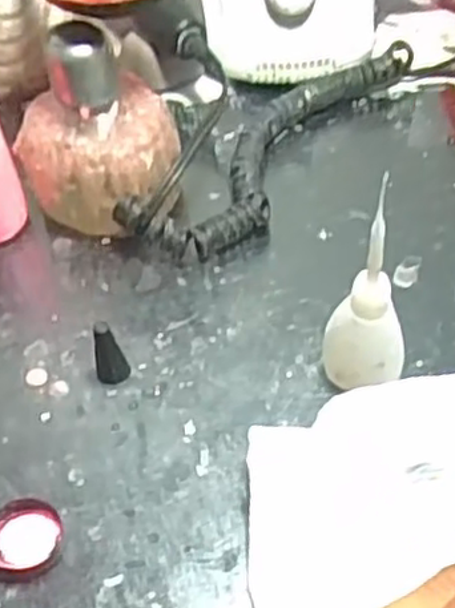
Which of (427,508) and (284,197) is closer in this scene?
(427,508)

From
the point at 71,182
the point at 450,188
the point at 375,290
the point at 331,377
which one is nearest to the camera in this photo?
the point at 375,290

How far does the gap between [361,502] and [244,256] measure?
154mm

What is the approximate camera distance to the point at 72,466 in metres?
0.354

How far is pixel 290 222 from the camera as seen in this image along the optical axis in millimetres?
454

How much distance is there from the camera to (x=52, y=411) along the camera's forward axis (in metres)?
0.374

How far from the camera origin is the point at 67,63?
405mm

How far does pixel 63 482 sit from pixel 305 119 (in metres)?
0.260

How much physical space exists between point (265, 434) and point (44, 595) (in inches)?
4.16

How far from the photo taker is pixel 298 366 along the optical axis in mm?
383

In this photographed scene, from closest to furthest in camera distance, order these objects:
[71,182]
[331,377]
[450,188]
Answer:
1. [331,377]
2. [71,182]
3. [450,188]

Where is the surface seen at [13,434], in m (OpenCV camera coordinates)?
(-0.091, 0.057, 0.367)

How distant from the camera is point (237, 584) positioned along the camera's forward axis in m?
0.312

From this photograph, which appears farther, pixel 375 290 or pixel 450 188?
pixel 450 188

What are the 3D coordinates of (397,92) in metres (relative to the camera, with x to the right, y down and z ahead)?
(0.103, -0.124, 0.519)

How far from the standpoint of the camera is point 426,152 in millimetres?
480

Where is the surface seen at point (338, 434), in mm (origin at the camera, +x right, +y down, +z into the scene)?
(45, 53, 334)

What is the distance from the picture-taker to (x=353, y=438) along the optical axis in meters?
0.336

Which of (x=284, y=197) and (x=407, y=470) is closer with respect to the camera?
(x=407, y=470)

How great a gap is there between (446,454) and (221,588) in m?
0.110

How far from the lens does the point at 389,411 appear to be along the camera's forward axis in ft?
1.126

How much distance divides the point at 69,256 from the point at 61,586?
17.6 cm

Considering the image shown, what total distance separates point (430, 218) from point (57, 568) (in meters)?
0.260
